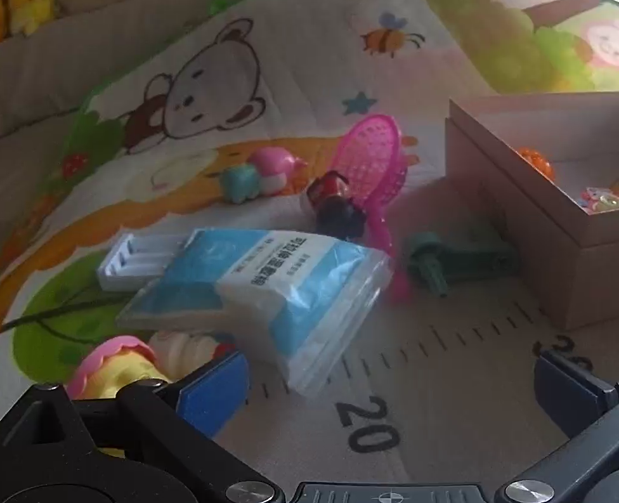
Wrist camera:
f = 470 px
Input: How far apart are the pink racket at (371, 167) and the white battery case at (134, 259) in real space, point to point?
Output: 18.0 centimetres
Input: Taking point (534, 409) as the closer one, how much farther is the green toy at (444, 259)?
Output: 8.5 centimetres
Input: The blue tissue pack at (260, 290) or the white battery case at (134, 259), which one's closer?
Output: The blue tissue pack
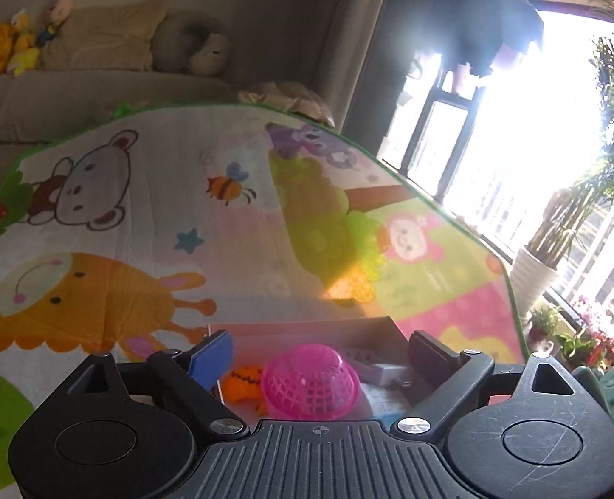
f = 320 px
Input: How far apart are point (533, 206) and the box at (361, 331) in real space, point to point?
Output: 196.5 centimetres
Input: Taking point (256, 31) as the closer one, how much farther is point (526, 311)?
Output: 46.0 centimetres
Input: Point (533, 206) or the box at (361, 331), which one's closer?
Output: The box at (361, 331)
